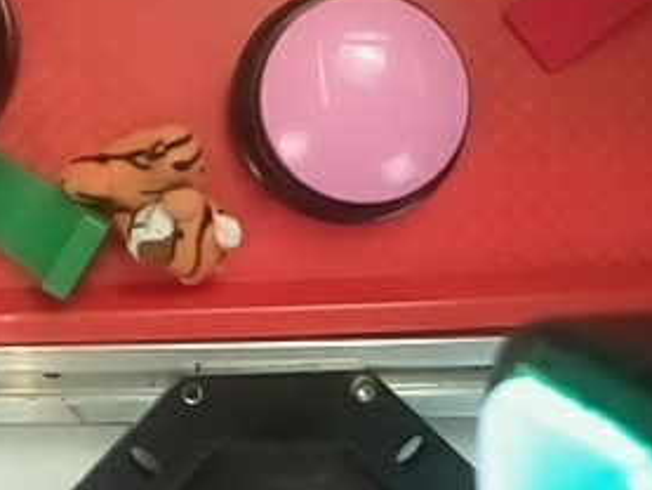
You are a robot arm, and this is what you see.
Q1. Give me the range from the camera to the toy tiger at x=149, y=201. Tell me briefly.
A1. Approximately 26.1 cm.

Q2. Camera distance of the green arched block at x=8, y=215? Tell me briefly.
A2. Depth: 25.5 cm.

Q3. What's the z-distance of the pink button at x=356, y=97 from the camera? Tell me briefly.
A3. I'd say 26.3 cm.

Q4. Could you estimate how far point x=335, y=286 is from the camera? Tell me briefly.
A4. 29.2 cm.

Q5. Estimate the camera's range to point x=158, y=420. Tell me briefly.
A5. Somewhere near 27.0 cm.

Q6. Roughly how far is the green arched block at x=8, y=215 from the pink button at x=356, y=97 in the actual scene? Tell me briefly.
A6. Around 12.6 cm.

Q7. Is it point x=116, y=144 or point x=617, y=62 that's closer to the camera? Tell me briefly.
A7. Point x=116, y=144 is closer to the camera.

